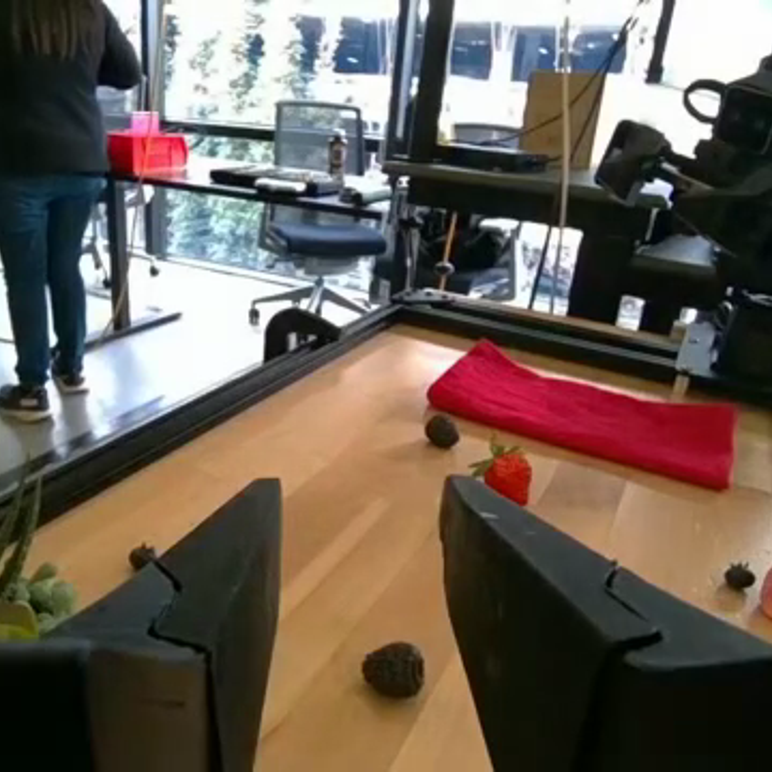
Measured across, the dark berry located at 393,665 comes to 3cm.
Of the small red strawberry and the dark berry located at 393,665, the shallower in depth is the dark berry.
